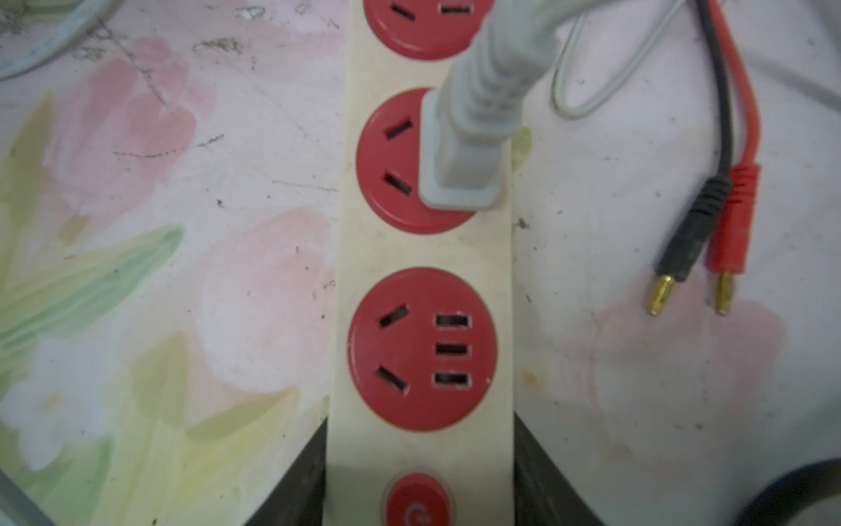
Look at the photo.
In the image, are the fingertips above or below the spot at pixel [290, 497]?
Above
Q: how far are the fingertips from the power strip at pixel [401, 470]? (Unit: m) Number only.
0.026
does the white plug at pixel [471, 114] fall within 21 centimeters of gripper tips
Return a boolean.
True
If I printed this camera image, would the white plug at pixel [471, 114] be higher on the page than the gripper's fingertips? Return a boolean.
True
